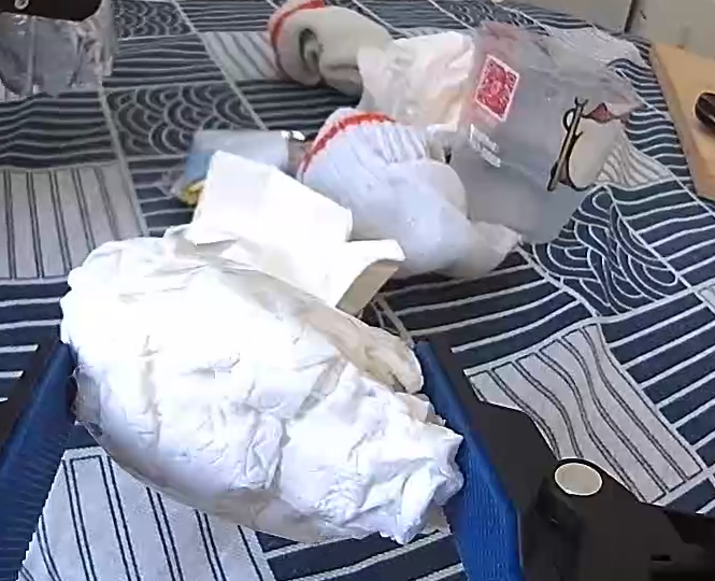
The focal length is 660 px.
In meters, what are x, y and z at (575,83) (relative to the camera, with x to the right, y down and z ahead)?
(0.087, -0.076, 0.238)

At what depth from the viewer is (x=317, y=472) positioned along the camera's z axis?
0.101m

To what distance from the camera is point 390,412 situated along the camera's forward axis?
100 millimetres

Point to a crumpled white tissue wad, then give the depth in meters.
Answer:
(248, 402), 0.100 meters

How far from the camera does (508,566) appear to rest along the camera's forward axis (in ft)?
0.251

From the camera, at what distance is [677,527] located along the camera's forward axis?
0.080 metres

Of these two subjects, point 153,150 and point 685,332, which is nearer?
point 685,332

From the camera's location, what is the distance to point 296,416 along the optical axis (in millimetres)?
101

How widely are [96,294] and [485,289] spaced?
182 mm

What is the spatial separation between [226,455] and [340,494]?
0.062 feet

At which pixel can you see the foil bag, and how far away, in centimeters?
(55,55), 24.0 centimeters

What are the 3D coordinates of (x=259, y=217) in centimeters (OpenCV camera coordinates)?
(-2.9, -2.2, 19.7)

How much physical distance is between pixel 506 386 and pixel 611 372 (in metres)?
0.047

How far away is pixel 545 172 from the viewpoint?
0.838ft

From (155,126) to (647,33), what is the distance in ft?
4.679

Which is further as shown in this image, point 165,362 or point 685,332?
point 685,332

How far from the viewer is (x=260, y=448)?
3.97 inches

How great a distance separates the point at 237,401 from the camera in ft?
0.327

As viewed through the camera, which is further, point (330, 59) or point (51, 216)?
point (330, 59)
